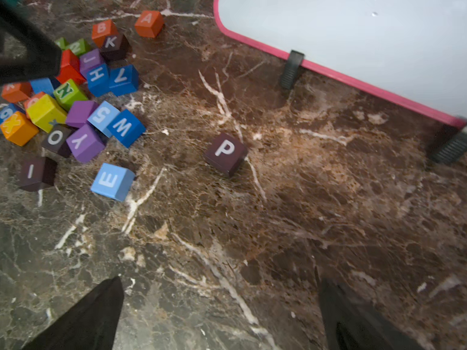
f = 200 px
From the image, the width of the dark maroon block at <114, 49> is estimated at 0.040 metres.
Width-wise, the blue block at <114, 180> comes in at 0.034 metres.
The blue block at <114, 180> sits 0.200 metres from the camera.
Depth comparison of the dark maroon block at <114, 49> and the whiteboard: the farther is the dark maroon block.
